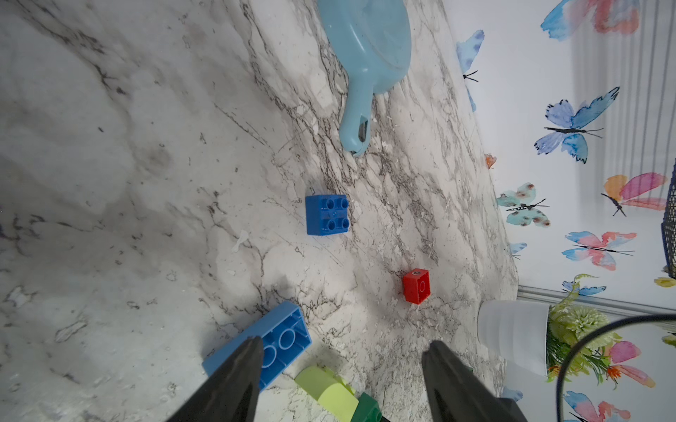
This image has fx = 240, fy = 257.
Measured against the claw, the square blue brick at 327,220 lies left.
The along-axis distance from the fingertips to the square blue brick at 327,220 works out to 0.11 m.
